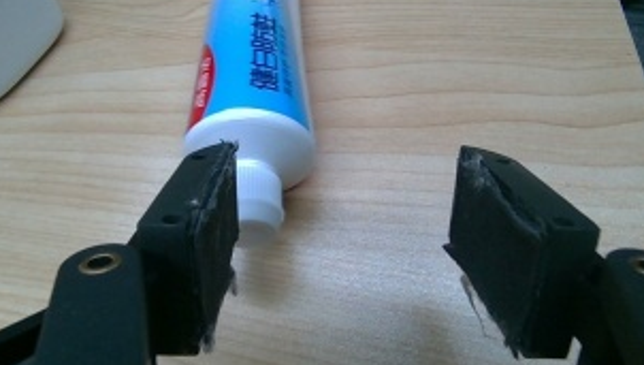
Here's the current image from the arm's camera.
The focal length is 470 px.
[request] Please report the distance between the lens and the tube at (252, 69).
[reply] about 0.123 m
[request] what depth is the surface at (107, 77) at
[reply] about 0.183 m
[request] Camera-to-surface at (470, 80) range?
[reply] about 0.170 m
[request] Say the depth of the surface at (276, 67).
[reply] about 0.127 m
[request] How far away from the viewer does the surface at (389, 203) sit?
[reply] about 0.145 m
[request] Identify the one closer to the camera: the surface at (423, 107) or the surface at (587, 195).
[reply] the surface at (587, 195)
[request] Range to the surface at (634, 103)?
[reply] about 0.160 m
